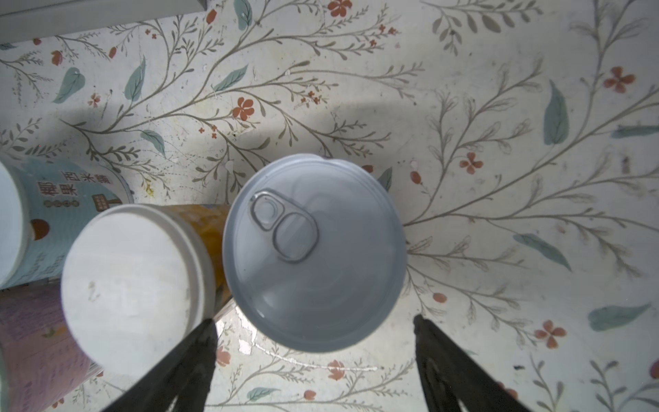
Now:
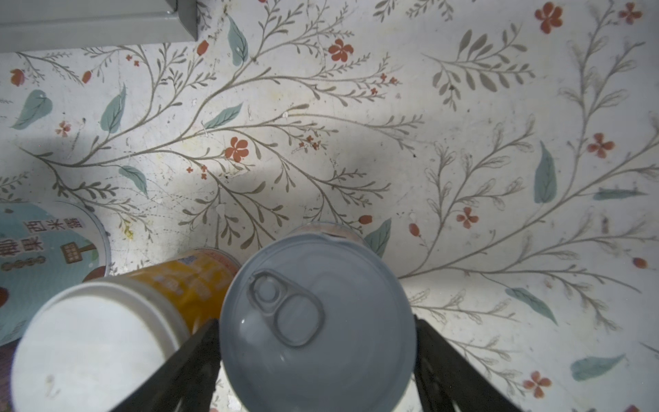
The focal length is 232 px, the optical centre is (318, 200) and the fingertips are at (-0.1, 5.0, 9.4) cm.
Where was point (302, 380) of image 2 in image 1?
[299, 292]
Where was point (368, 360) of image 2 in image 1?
[360, 274]
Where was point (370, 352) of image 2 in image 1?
[362, 265]
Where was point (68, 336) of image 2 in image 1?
[104, 248]
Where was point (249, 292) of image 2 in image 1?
[250, 211]
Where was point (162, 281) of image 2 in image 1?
[186, 212]
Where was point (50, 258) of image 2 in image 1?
[83, 203]
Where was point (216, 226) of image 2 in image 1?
[226, 181]
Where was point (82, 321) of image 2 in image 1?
[118, 234]
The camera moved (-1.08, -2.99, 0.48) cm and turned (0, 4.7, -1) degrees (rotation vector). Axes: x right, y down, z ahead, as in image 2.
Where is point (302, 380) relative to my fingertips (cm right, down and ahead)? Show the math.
Match in image 1: (299, 292)
Lens distortion: small
Without the rotation = (299, 292) rotated by (0, -4.7, 1) degrees = (278, 292)
Parallax in y = 292 - 380 = -88 px
Pixels from centre = 292 - 200 = 92 px
Depth = (focal length * move down - pixels from centre * move ahead) / parallax = (232 * (-2.99) - 92 * 0.48) / (-88) = (-693.68 - 44.16) / (-88) = -737.84 / (-88) = 8.4 cm
Right of the camera ≈ -0.5 cm
Down from the camera ≈ 6.1 cm
Offset = (right, down, depth) - fingertips = (-0.5, 6.1, 8.4) - (-0.1, 5.0, 9.4) = (-0.4, 1.1, -1.0) cm
Is that point where the fingertips would close? yes
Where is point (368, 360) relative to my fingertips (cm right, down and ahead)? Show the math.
Match in image 1: (360, 274)
Lens distortion: small
Without the rotation = (360, 274) rotated by (0, -4.7, 1) degrees = (339, 274)
Parallax in y = 274 - 360 = -86 px
Pixels from centre = 274 - 200 = 74 px
Depth = (focal length * move down - pixels from centre * move ahead) / parallax = (232 * (-2.99) - 74 * 0.48) / (-86) = (-693.68 - 35.52) / (-86) = -729.2 / (-86) = 8.5 cm
Right of the camera ≈ 1.9 cm
Down from the camera ≈ 5.5 cm
Offset = (right, down, depth) - fingertips = (1.9, 5.5, 8.5) - (-0.1, 5.0, 9.4) = (2.0, 0.5, -0.9) cm
Is that point where the fingertips would close? yes
